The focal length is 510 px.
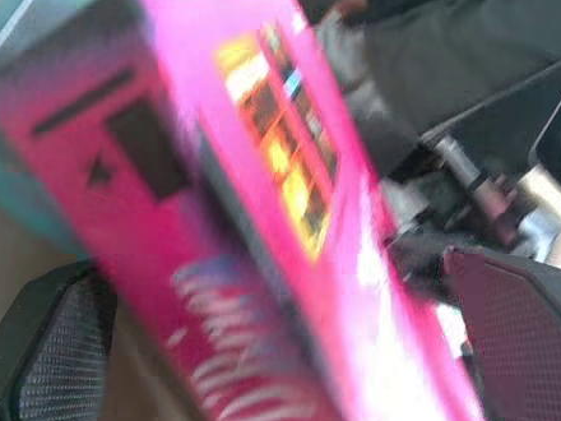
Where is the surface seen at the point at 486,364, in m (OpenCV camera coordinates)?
(0.036, 0.027, 0.091)

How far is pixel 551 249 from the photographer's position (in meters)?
0.220

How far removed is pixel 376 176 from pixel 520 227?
0.064 m

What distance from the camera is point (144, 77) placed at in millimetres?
64

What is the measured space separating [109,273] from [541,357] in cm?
6.8

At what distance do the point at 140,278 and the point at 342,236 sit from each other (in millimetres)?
53

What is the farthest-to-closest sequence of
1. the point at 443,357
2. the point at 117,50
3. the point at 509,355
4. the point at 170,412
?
the point at 443,357 > the point at 170,412 > the point at 509,355 > the point at 117,50

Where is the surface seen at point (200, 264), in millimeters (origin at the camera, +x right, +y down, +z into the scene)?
(-13, 9, 78)

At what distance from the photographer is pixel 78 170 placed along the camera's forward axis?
0.241ft

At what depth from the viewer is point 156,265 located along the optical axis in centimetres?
8.1

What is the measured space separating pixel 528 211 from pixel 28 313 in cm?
21.0

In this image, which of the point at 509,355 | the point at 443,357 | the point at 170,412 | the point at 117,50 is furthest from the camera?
the point at 443,357

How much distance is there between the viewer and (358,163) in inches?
7.96

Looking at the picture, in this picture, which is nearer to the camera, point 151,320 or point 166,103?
point 166,103

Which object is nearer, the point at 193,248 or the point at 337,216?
the point at 193,248

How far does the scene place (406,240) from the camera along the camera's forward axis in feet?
0.688

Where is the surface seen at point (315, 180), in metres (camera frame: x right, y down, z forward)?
(0.008, -0.007, 0.117)

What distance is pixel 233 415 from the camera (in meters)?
0.097

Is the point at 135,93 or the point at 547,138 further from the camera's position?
the point at 547,138

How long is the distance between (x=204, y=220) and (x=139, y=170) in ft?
0.038

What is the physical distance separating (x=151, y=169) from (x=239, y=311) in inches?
1.09

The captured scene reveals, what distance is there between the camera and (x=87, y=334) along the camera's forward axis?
7.8 centimetres

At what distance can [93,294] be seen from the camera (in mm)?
80
